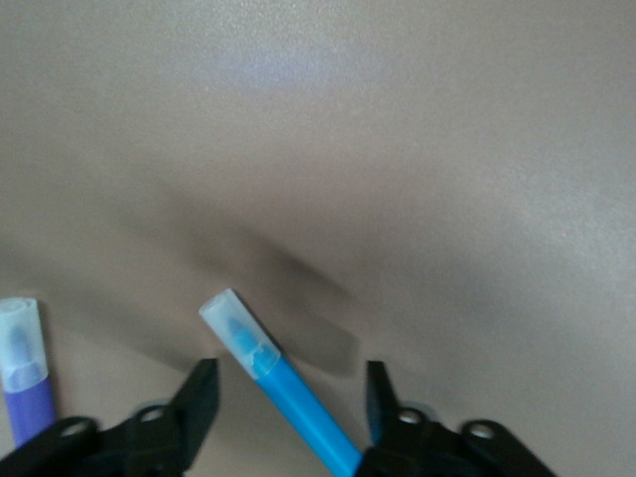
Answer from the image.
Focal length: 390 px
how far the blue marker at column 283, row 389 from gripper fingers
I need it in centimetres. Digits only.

0.7

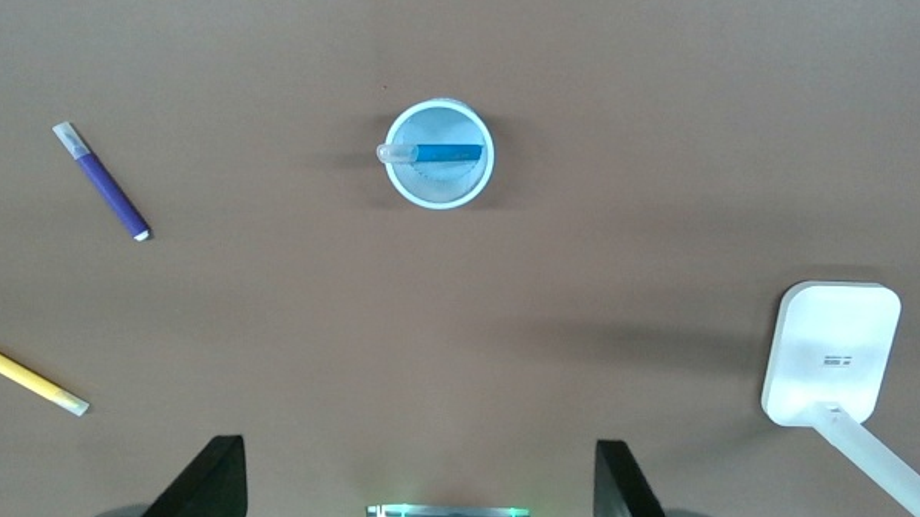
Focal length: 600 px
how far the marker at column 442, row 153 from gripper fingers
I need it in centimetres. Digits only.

39.9

